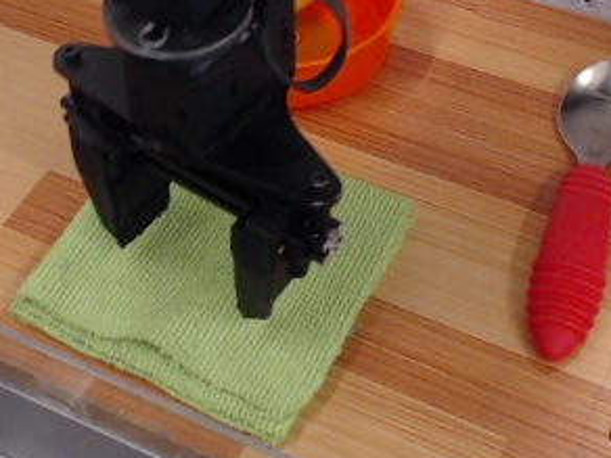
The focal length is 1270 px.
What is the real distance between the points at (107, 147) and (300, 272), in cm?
7.4
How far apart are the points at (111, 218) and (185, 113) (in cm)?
7.8
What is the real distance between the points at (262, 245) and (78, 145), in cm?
7.1
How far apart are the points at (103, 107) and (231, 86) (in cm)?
5.4
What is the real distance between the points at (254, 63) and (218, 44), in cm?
3.3
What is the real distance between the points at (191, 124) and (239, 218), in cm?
3.4
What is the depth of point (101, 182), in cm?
40.2
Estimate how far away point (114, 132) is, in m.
0.393
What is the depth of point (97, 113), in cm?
39.3
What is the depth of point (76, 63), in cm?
38.9
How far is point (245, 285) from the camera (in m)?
0.385
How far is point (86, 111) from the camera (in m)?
0.394
